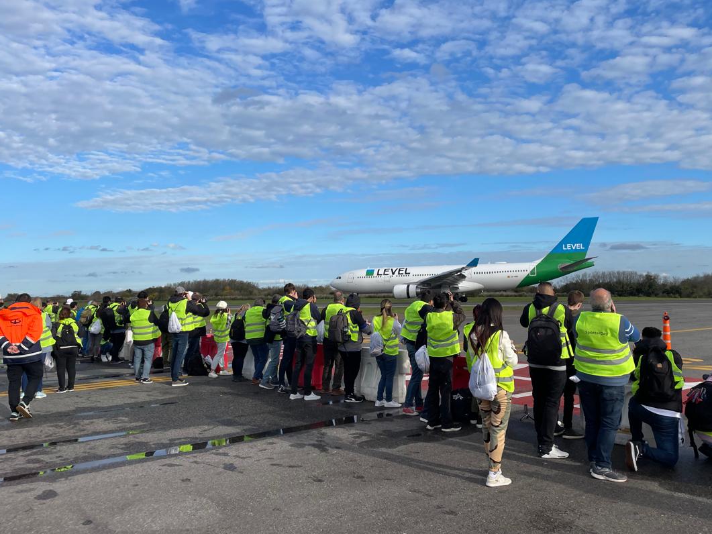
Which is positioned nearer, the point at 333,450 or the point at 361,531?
the point at 361,531

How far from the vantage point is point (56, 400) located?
38.1ft

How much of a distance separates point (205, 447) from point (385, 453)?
7.72ft

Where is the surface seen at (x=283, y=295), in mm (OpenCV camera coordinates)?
(-1436, 570, 11835)

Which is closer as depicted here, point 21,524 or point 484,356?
point 21,524

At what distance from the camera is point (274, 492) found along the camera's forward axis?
599cm

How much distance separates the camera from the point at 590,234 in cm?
4902

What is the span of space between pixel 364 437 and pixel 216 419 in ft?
8.83

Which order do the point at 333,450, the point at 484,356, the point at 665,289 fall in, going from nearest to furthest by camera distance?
the point at 484,356, the point at 333,450, the point at 665,289

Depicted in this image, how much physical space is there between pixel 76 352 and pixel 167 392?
2375 millimetres

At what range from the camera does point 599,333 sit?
639 centimetres

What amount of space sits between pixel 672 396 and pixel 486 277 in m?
45.5

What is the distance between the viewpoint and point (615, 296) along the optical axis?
69322mm

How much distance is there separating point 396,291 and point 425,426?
40.0 metres

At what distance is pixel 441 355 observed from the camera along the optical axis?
27.3 ft

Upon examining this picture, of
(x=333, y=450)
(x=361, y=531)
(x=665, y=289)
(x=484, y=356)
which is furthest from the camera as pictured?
(x=665, y=289)

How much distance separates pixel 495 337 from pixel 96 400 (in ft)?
27.3

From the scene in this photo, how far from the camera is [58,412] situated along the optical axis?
10.3 metres

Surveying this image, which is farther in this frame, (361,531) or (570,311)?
(570,311)

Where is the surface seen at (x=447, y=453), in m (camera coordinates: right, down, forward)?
(1.14, 2.32, 7.32)

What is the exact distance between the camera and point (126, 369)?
54.5ft

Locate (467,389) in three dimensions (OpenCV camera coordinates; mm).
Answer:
(1679, 1841, 8834)

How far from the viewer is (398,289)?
48832 millimetres
